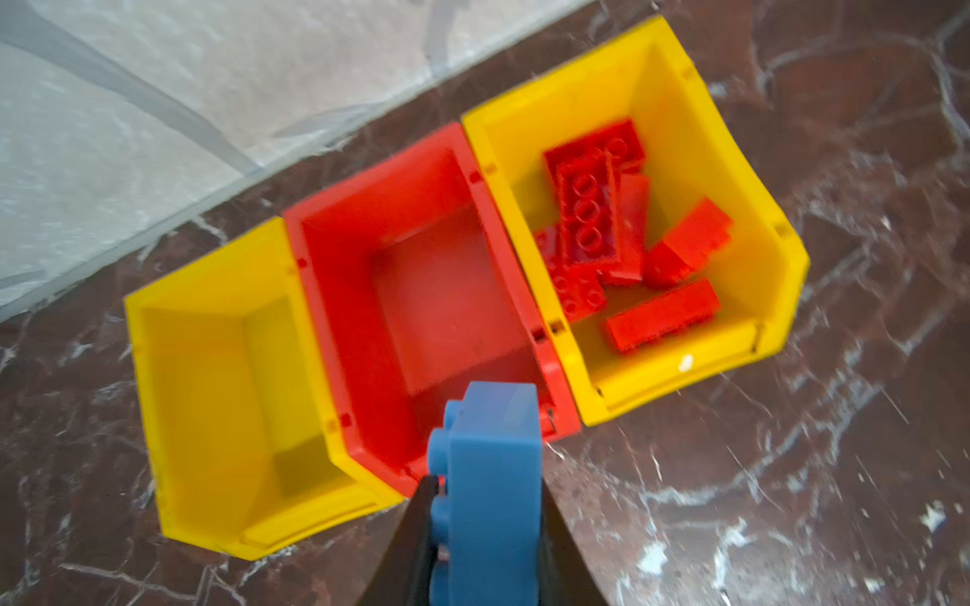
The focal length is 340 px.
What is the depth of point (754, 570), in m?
0.21
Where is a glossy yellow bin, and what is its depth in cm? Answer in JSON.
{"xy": [638, 79], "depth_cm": 20.5}
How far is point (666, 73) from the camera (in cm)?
18.3
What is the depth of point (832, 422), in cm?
21.1
